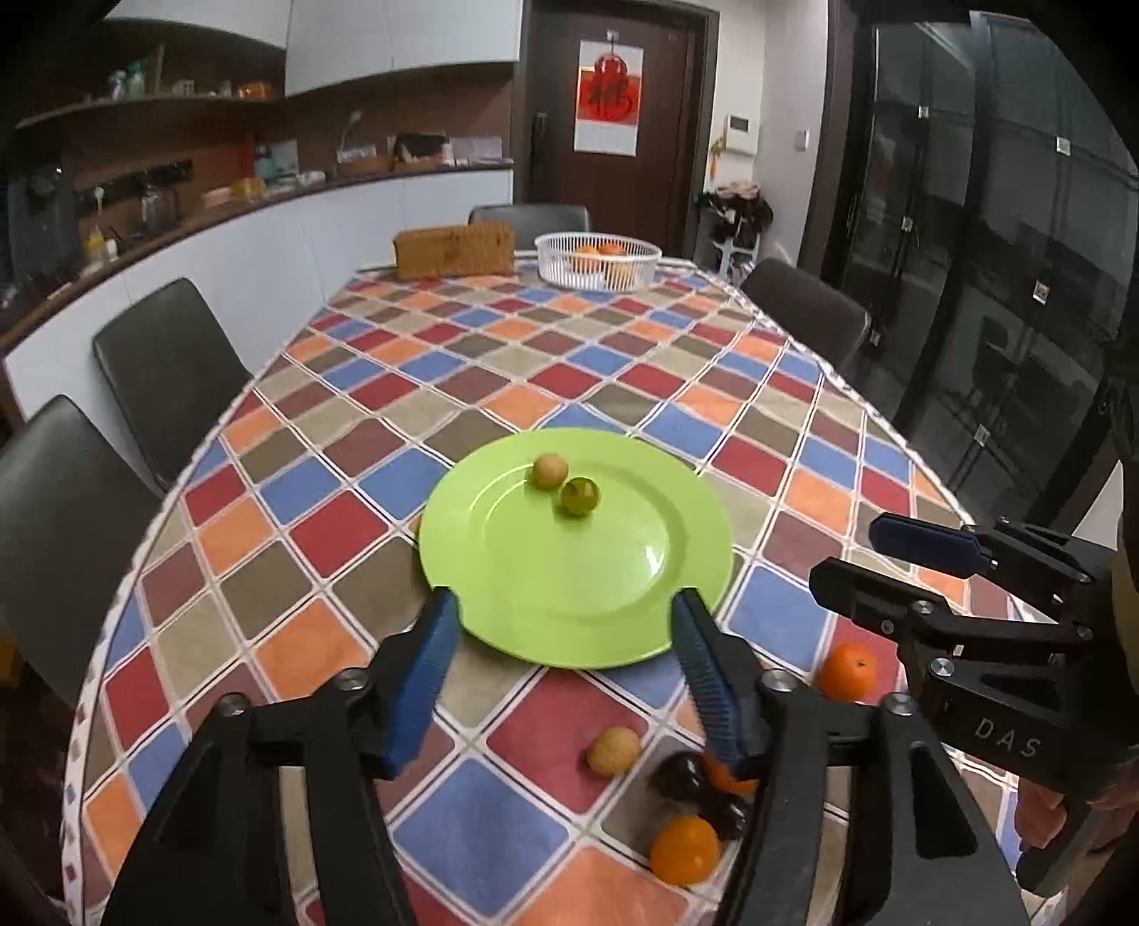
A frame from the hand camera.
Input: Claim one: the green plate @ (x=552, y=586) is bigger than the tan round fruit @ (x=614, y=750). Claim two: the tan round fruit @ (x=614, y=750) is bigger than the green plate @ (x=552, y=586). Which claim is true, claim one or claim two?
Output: claim one
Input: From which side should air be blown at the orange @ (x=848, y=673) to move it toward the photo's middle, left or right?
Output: right
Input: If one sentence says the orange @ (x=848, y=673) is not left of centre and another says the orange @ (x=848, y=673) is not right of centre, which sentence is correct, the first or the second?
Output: the first
